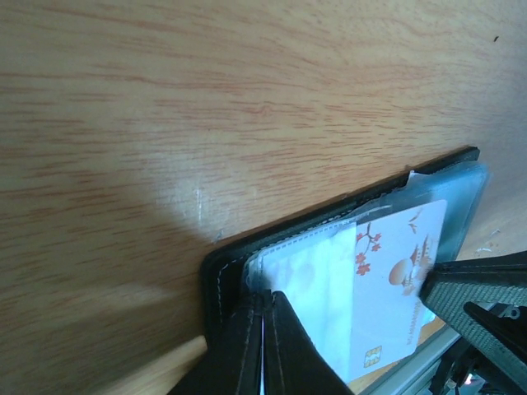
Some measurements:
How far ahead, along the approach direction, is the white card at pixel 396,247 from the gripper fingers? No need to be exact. 3cm.
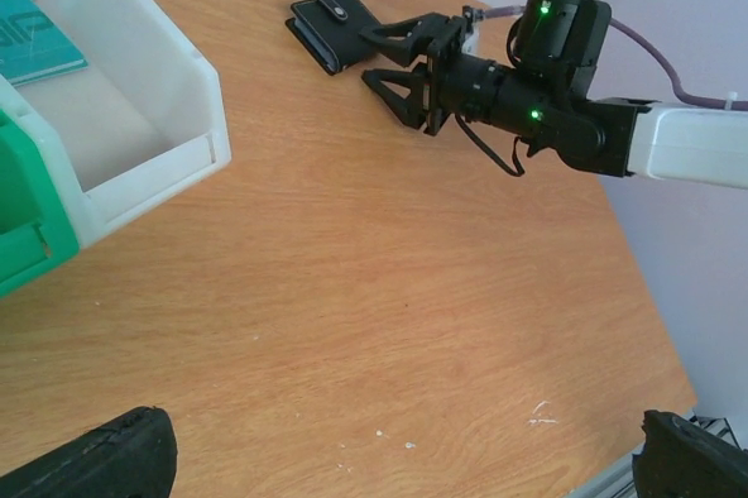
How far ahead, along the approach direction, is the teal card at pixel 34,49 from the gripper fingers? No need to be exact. 27cm.
